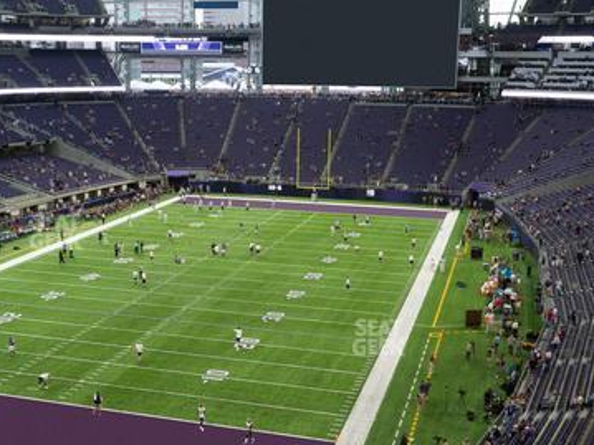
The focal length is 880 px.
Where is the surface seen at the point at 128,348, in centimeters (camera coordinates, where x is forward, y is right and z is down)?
(3037, -591, 441)

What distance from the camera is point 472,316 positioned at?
33159mm

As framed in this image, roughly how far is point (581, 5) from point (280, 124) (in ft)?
80.5

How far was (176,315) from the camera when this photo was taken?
34.3m

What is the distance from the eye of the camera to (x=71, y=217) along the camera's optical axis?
5292cm

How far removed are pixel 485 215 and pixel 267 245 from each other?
50.7 ft

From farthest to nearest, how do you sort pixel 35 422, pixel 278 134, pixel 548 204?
pixel 278 134, pixel 548 204, pixel 35 422

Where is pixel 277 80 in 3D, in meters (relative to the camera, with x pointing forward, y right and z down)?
(65.80, -1.52, -10.49)

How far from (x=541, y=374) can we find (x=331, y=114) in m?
49.3

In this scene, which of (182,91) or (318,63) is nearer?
(318,63)

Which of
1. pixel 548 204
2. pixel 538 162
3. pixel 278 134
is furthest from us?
pixel 278 134

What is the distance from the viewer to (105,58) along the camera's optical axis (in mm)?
78430

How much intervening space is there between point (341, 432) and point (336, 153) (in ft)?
151

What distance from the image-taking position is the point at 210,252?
147 feet

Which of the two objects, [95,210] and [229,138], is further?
[229,138]

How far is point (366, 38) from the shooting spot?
211 feet

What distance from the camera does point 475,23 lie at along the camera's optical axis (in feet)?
243

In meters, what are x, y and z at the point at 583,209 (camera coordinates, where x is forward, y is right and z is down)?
(46.92, 14.66, -0.64)

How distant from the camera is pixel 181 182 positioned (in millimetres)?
67067

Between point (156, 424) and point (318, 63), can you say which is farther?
point (318, 63)

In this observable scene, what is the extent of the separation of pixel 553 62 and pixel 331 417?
52.1 metres

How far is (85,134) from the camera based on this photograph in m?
67.8

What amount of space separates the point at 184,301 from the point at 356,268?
9.76m
